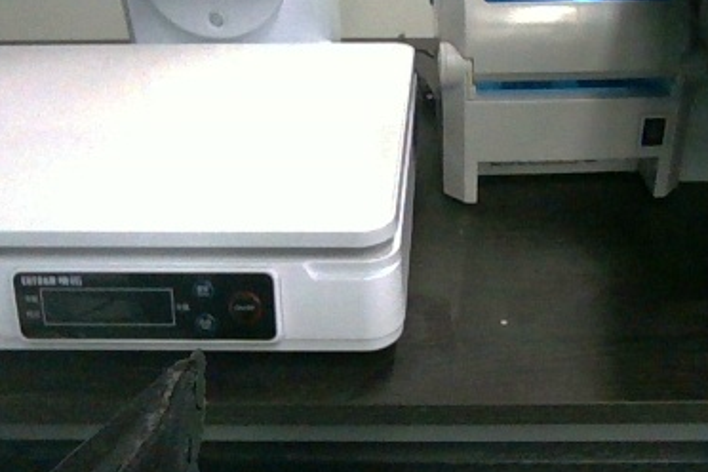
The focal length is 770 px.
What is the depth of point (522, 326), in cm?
45.0
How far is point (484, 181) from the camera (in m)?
0.59
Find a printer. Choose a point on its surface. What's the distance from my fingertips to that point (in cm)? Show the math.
Where the fingertips would meet: pixel (509, 380), depth ~ 10.1 cm
Printer: pixel (566, 27), depth ~ 50.0 cm
Forward = object depth - fingertip depth = 50.0 - 10.1 = 39.9 cm
Right of the fingertips ~ 7.2 cm
Down from the fingertips ~ -13.9 cm
Total distance = sqrt(forward**2 + right**2 + down**2) = sqrt(39.9**2 + 7.2**2 + (-13.9)**2) = 42.9 cm
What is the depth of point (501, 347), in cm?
43.5
